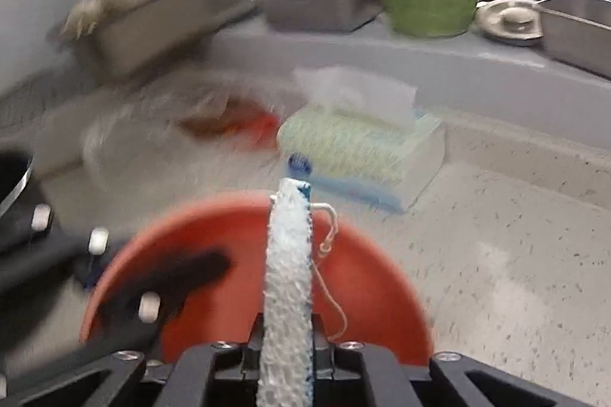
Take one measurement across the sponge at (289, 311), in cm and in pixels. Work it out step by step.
Real size: about 1.1 cm
Edges: (263, 310), (312, 312)
Apparent size = sqrt((312 - 263)^2 + (312 - 310)^2) = 49 px
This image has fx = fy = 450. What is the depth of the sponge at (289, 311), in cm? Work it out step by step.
Depth = focal length * real size / apparent size = 450 * 1.1 / 49 = 10.1 cm
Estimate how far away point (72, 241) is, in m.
0.159
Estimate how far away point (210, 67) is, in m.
0.527
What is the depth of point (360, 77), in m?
0.355
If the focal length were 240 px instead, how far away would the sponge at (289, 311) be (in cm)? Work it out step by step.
Depth = focal length * real size / apparent size = 240 * 1.1 / 49 = 5.4 cm
